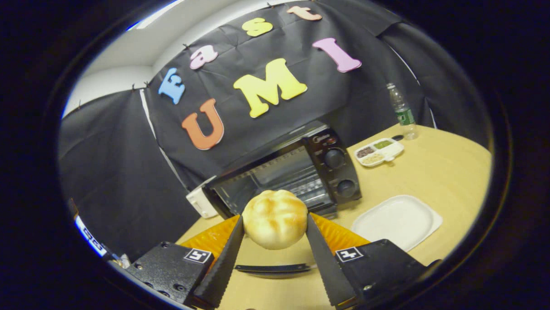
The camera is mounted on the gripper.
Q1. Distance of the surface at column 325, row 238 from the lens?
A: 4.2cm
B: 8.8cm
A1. B

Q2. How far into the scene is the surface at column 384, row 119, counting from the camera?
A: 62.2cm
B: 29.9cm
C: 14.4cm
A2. A

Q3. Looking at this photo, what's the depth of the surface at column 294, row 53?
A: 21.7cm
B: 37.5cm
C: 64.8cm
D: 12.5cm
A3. C

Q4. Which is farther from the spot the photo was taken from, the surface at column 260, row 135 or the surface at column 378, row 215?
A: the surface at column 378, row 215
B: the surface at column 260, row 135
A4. B

